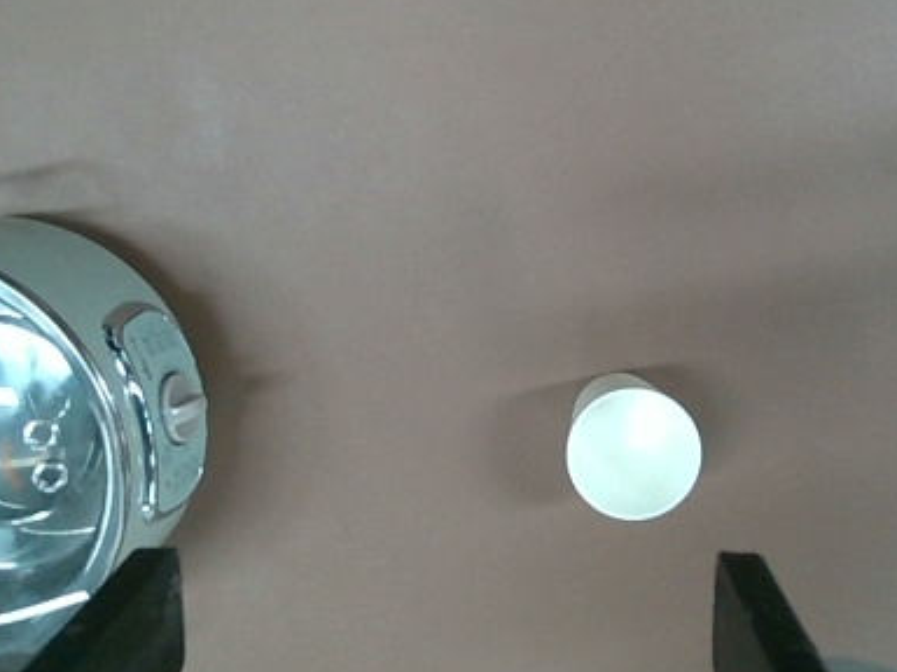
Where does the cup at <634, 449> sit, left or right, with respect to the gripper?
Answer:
That's right.
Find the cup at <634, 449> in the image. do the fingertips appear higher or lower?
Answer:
In the image, the fingertips appear lower than the cup at <634, 449>.
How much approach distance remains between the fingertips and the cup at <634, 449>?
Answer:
0.344m or so.
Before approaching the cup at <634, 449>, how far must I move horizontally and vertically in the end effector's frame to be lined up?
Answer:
It's 0.083m right and 0.076m down.
